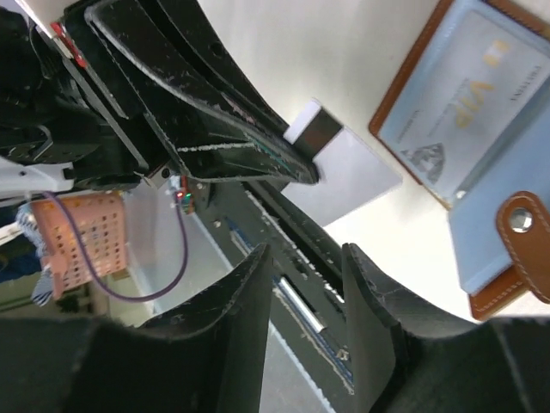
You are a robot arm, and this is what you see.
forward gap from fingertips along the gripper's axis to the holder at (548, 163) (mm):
28
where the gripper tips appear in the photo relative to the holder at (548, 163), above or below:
below
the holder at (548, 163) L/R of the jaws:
right
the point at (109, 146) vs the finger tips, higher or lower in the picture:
higher
